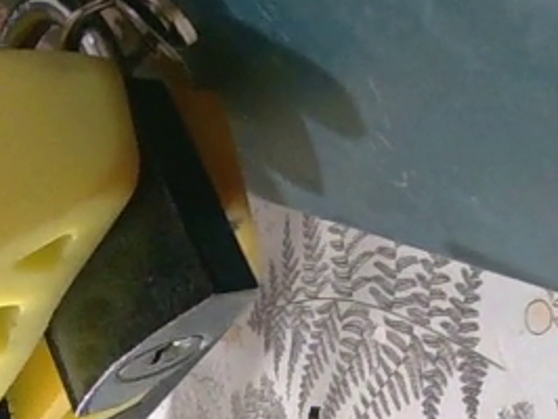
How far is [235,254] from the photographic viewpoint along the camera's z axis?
88mm

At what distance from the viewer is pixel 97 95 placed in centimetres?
8.8

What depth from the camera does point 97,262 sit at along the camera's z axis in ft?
0.301

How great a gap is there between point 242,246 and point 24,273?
0.025m

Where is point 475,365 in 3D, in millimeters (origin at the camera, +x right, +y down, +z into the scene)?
(47, 38, 193)

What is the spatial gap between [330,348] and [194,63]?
17.9 cm

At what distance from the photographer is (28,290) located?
9.0 centimetres

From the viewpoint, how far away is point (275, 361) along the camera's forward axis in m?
0.305

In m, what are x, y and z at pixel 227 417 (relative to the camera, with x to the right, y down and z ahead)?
(-0.022, 0.089, 0.344)

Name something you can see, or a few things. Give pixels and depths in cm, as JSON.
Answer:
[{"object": "small black padlock", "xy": [141, 267], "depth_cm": 8.9}]

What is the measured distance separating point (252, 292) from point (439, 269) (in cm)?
13.2

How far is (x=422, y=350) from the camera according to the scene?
0.705 feet

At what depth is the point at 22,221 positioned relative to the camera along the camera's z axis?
0.084 meters

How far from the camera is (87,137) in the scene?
0.087 meters
